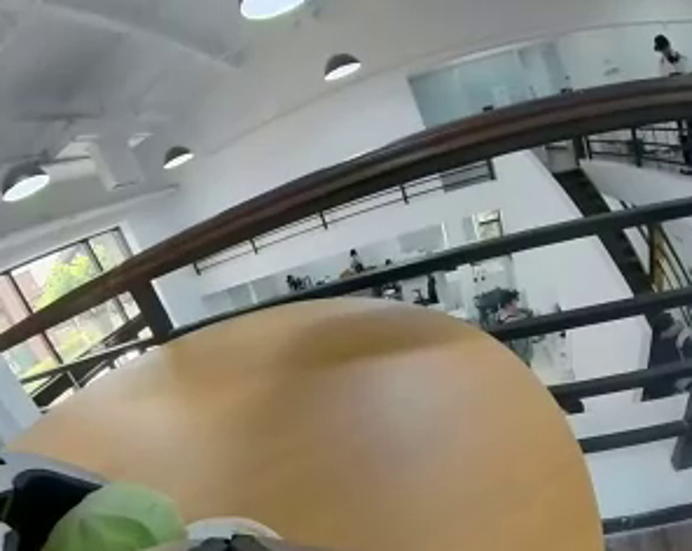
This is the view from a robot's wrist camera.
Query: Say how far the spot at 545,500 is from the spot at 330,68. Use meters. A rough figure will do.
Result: approx 5.52 m
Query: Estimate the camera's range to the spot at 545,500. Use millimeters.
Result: About 201 mm.
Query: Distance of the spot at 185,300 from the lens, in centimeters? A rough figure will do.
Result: I'd say 598 cm.
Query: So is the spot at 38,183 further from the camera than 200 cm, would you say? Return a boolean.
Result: True
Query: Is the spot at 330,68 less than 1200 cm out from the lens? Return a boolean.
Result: True
